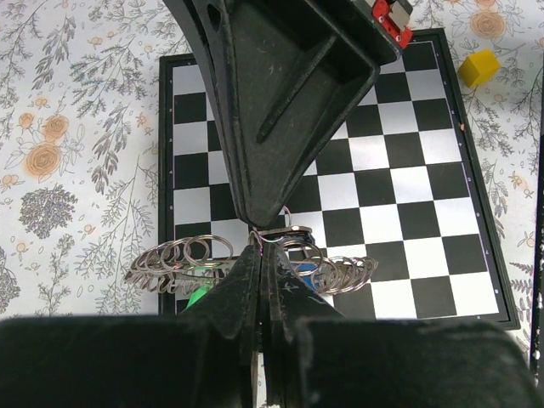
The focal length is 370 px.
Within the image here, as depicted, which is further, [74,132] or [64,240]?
[74,132]

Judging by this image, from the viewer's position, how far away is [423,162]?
35.7 cm

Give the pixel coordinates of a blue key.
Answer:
(306, 271)

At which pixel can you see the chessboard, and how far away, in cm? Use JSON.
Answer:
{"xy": [404, 187], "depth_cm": 35.1}

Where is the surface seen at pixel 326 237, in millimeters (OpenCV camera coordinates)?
(51, 31, 341)

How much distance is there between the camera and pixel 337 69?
146 millimetres

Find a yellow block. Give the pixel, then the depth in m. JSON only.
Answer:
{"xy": [478, 68], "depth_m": 0.380}

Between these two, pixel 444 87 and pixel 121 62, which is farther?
pixel 121 62

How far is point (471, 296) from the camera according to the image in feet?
1.052

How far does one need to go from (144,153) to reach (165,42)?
146mm

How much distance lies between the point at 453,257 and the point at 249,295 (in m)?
0.296

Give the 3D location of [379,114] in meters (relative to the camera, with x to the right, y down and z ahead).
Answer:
(0.110, -0.092, 0.374)

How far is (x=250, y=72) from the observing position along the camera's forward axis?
0.443 ft

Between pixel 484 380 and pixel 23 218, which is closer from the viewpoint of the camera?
pixel 484 380

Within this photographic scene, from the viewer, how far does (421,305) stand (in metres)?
0.321

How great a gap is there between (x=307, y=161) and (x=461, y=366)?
0.122 m

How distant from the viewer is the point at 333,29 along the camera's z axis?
0.429 ft

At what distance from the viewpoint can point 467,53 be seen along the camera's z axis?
1.358 ft

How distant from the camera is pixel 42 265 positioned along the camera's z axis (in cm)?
36.9

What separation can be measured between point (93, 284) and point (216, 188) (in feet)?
0.512
